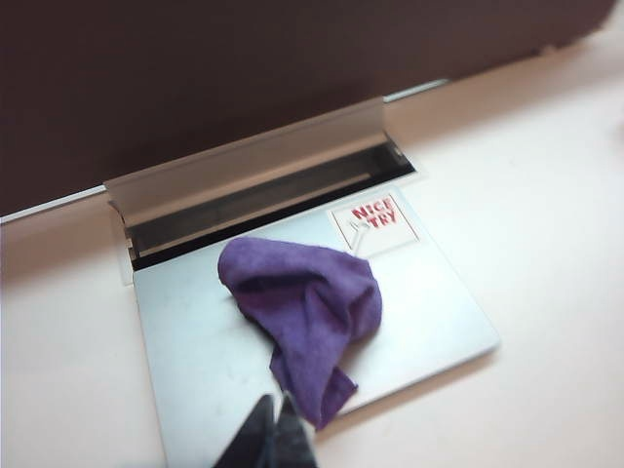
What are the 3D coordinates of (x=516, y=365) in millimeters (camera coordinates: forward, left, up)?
(433, -191, -127)

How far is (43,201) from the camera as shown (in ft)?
1.773

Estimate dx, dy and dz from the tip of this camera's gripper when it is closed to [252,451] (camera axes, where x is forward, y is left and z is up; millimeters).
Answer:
(-16, 3, 0)

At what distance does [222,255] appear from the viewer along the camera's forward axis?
1.307 ft

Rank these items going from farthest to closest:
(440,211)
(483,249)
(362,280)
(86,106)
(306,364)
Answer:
(440,211) > (483,249) > (86,106) > (362,280) > (306,364)

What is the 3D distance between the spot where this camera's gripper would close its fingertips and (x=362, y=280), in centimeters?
28.4

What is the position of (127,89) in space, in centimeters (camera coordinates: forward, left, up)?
(46.5, 20.2, 15.3)

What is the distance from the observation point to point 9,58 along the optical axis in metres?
0.394

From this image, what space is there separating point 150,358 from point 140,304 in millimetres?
62

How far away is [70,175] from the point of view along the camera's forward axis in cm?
52.6

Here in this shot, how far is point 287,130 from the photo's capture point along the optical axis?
0.566 meters

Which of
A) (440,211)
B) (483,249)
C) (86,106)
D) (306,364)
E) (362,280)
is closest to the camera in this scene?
(306,364)

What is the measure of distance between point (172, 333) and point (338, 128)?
33.5 centimetres

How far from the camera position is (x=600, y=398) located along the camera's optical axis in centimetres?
41.2

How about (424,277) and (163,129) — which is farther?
(163,129)

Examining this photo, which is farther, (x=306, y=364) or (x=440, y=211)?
(x=440, y=211)

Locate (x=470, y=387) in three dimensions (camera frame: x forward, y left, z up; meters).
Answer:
(0.422, -0.143, -0.145)

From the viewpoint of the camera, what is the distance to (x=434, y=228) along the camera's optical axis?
1.738 feet

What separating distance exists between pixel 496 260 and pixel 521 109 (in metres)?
0.272

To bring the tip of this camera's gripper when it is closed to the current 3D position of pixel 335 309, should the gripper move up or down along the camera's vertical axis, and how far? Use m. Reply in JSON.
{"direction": "down", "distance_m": 0.024}

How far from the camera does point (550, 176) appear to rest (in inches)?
22.41

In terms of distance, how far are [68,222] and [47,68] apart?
0.677ft

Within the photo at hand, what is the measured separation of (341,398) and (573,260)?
0.306m

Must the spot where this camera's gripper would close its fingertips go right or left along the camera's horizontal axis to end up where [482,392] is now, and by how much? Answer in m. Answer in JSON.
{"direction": "right", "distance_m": 0.162}

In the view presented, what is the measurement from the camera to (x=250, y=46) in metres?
0.482

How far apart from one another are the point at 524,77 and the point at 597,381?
469mm

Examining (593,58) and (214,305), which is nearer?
(214,305)
